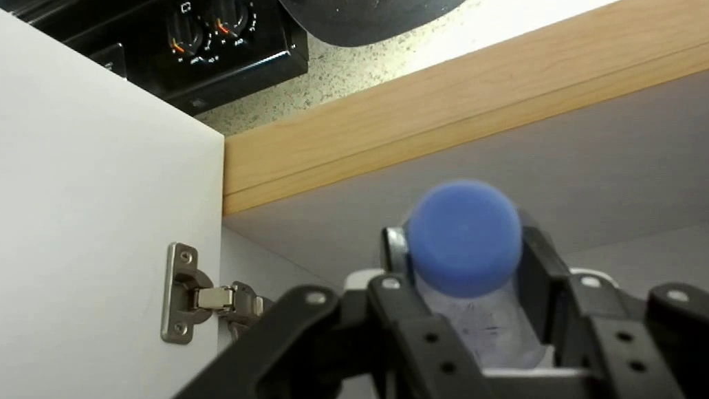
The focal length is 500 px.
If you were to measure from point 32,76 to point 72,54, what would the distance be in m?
0.035

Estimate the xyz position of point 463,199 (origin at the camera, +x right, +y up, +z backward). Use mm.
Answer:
(34, 0, -155)

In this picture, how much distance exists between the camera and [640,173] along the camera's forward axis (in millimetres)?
371

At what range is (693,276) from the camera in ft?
1.547

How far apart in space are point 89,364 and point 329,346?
0.183m

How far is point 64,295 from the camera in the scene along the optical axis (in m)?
0.247

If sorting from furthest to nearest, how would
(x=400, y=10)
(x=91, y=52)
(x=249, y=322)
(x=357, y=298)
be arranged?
(x=91, y=52), (x=400, y=10), (x=249, y=322), (x=357, y=298)

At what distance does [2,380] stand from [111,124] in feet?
0.498

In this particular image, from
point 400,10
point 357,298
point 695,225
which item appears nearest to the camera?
point 357,298

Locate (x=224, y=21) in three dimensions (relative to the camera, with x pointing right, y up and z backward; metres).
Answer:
(-0.170, 0.234, -0.677)

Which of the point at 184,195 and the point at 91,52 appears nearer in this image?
the point at 184,195

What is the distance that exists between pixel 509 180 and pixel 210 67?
489 millimetres

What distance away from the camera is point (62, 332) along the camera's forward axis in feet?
0.785

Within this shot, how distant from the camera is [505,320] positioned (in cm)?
15.8

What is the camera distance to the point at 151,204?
1.026ft

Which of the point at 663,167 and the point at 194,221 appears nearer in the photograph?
the point at 194,221

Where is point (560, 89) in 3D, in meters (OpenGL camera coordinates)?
(0.124, 0.066, -0.302)

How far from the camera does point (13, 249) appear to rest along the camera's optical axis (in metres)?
0.233

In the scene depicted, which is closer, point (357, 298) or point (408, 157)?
point (357, 298)

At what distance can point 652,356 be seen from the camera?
90 millimetres

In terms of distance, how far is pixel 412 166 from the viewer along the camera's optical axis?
1.090 ft

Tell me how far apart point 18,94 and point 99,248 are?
0.086 meters
